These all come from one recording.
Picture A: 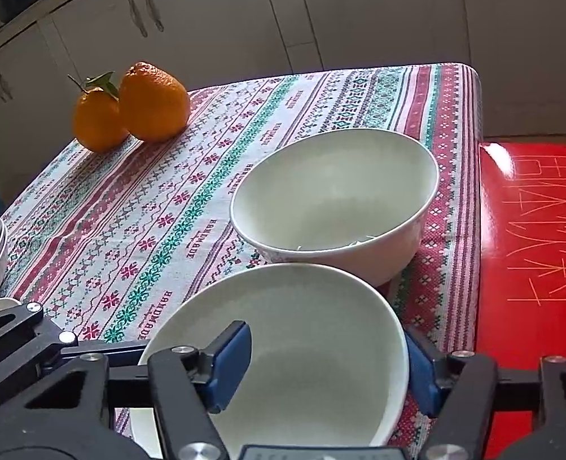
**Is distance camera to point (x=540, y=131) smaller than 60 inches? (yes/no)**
Yes

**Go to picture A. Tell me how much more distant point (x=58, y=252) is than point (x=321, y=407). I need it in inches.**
~8.3 inches

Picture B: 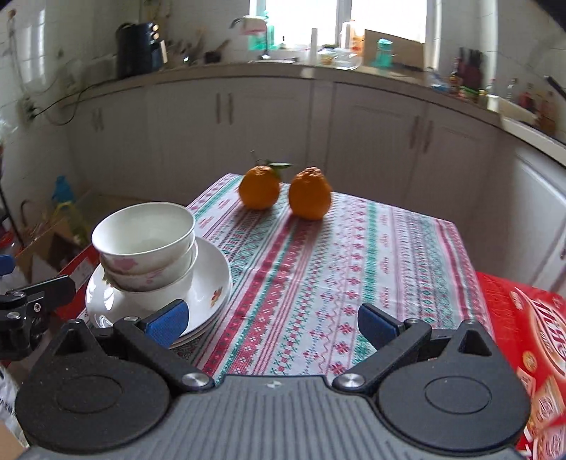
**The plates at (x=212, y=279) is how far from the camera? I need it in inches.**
~12.4 inches

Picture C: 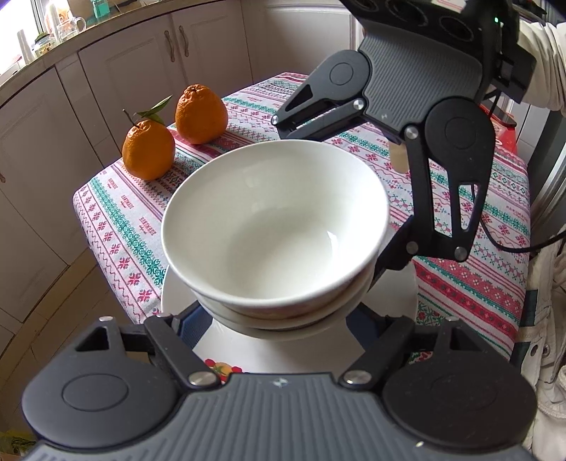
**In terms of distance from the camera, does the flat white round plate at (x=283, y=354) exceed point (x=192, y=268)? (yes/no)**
Yes

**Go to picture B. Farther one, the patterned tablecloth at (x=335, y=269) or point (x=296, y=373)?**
The patterned tablecloth at (x=335, y=269)

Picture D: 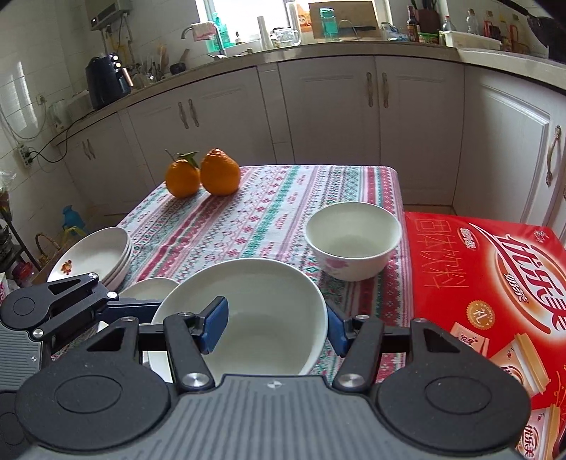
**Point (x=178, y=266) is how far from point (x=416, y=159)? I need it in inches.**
~41.0 inches

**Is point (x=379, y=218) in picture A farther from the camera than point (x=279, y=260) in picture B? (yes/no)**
No

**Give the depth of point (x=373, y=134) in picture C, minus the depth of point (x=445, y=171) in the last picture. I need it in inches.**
-23.5 inches

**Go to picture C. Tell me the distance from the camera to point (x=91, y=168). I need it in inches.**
~30.2 inches

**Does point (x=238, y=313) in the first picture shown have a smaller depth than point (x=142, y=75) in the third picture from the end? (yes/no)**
Yes

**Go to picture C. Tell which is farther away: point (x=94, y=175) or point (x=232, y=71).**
Point (x=232, y=71)

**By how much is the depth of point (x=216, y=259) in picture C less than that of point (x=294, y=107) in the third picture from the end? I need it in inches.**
32.5 inches

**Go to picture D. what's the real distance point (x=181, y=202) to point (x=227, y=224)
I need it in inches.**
~6.7 inches

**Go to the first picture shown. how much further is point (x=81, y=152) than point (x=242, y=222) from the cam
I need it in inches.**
~12.5 inches

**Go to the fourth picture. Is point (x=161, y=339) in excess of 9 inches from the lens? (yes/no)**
No

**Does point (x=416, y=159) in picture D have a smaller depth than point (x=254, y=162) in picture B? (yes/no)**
Yes

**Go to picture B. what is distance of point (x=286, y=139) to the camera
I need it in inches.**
~41.7 inches

